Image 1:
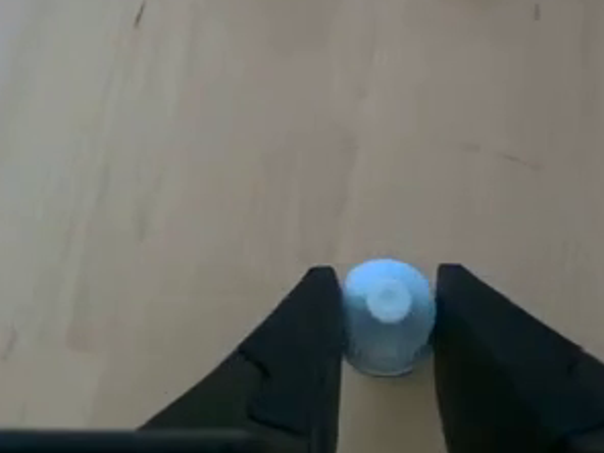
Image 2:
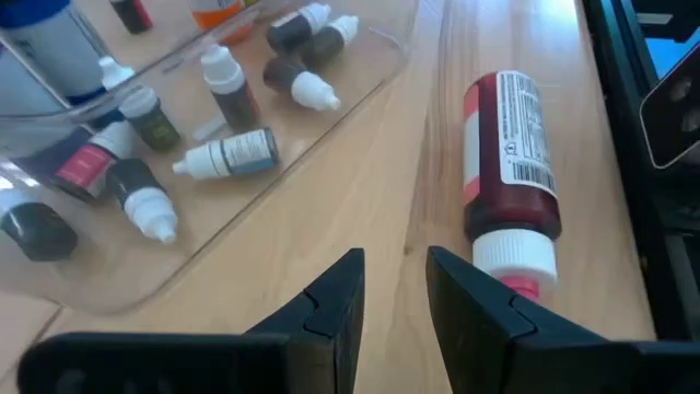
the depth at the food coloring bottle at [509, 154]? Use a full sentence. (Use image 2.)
Along the camera's viewing axis, the food coloring bottle at [509, 154] is 13.8 cm out.

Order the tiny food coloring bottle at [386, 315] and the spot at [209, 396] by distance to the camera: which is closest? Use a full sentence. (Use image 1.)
Of the tiny food coloring bottle at [386, 315] and the spot at [209, 396], the camera is closer to the spot at [209, 396].

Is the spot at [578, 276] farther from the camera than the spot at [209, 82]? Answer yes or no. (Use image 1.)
No.

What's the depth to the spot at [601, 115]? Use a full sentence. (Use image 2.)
Measured from the camera, the spot at [601, 115] is 19.6 cm away.

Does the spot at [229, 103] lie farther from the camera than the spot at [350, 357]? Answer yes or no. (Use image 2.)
Yes.

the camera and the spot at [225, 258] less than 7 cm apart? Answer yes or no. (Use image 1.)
No.

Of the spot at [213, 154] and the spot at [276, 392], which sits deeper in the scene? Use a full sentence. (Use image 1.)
Given the spot at [213, 154] and the spot at [276, 392], the farther one from the lens is the spot at [213, 154].

